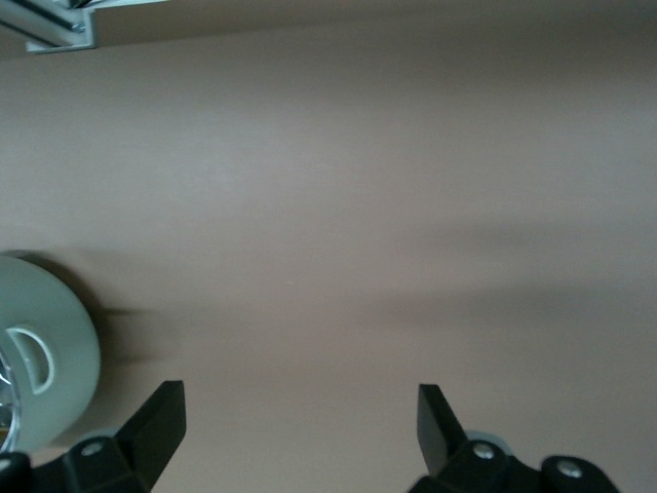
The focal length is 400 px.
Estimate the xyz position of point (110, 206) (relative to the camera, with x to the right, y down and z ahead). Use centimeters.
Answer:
(-27.3, -5.1, 48.8)

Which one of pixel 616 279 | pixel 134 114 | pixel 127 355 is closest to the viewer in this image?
pixel 616 279

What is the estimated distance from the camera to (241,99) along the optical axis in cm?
45.1

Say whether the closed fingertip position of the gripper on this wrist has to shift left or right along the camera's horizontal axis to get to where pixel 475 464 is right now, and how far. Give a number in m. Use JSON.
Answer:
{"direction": "right", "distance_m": 0.047}

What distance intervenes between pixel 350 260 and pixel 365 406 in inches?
7.30

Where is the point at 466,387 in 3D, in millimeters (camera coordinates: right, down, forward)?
(163, 168, 475)

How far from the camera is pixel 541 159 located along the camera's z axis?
1.400 ft

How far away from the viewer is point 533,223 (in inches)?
17.23

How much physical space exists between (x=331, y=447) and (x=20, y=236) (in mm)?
484

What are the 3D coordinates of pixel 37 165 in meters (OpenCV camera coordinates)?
(-0.366, -0.102, 0.490)

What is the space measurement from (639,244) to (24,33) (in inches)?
27.64

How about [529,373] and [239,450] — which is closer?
[529,373]

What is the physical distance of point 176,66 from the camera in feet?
1.486

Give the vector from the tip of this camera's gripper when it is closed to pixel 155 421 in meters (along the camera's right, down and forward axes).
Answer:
(-0.045, -0.005, -0.040)

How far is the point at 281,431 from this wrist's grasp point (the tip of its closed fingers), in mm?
394

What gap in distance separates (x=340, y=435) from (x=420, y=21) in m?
0.495

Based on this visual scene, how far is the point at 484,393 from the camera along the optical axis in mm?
474

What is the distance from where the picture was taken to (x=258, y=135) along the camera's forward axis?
45.5 centimetres

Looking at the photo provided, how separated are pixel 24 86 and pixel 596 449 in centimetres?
81.5

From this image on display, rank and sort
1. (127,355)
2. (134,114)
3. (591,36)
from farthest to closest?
(127,355) > (134,114) > (591,36)

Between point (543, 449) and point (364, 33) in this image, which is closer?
point (364, 33)

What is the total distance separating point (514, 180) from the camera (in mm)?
433

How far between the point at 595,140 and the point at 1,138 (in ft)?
2.278

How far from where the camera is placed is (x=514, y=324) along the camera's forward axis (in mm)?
457

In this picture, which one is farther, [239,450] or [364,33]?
[239,450]

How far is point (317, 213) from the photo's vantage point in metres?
0.462

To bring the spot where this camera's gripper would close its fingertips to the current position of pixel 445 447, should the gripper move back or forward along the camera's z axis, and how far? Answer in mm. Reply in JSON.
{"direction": "back", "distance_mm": 50}
